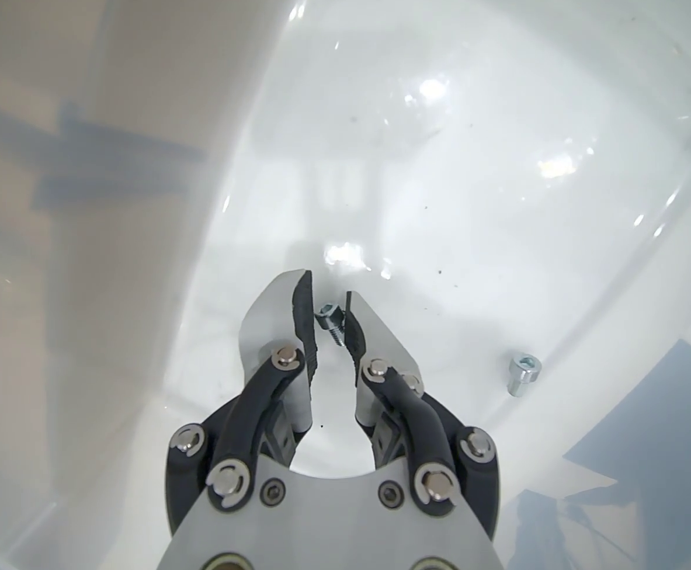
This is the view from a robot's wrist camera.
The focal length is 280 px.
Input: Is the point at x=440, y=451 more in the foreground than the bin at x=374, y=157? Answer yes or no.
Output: Yes
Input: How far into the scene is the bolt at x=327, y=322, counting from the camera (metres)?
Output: 0.126 metres
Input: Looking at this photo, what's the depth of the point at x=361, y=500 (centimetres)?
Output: 5.7 centimetres
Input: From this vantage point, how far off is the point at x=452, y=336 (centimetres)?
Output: 13.8 centimetres
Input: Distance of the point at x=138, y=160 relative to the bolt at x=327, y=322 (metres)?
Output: 0.090 metres
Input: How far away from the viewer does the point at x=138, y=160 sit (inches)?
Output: 3.1 inches
